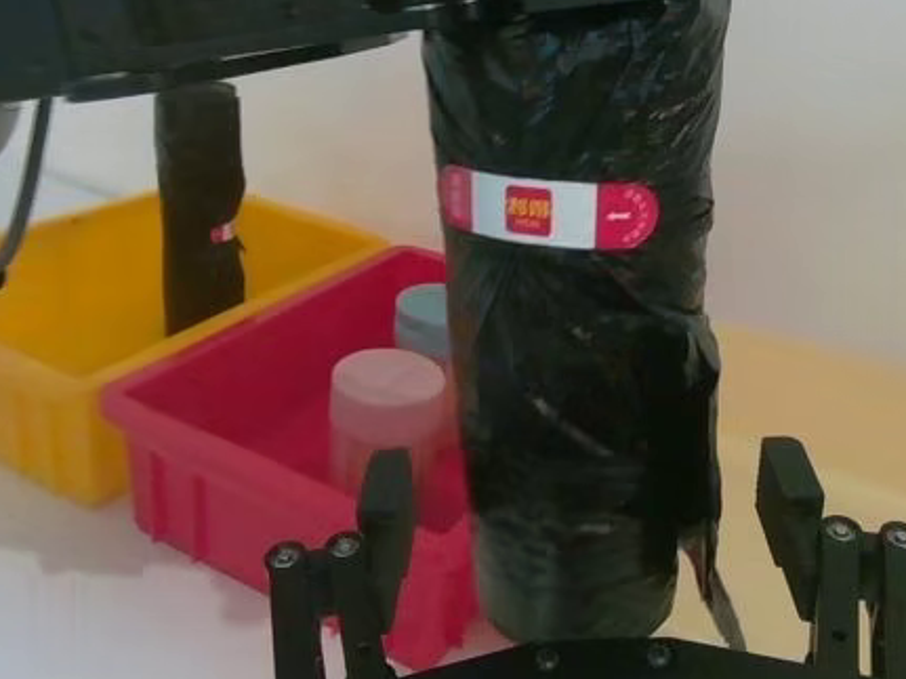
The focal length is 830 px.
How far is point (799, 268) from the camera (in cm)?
52.4
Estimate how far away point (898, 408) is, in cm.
46.8
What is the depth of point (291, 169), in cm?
65.0
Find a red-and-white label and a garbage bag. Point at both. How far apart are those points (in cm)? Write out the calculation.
Red-and-white label: at (539, 213), depth ≈ 12.5 cm
Garbage bag: at (572, 118), depth ≈ 11.9 cm
Difference in the image plane ≈ 1.4 cm
Depth difference = 12.5 - 11.9 = 0.6 cm
Straight-line distance = sqrt(difference in the image plane^2 + depth difference^2) = sqrt(1.4^2 + 0.6^2) = 1.5 cm
